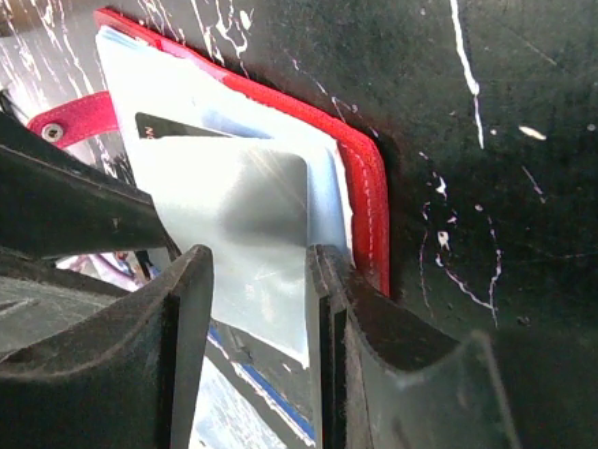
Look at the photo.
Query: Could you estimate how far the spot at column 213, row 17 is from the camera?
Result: 145 millimeters
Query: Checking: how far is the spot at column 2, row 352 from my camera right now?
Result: 170 millimeters
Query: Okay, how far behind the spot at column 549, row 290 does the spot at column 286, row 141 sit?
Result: 37 millimeters
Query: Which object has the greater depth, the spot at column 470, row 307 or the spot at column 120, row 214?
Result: the spot at column 120, row 214
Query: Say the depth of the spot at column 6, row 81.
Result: 569 millimeters
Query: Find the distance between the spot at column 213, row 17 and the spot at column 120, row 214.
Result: 72 millimeters
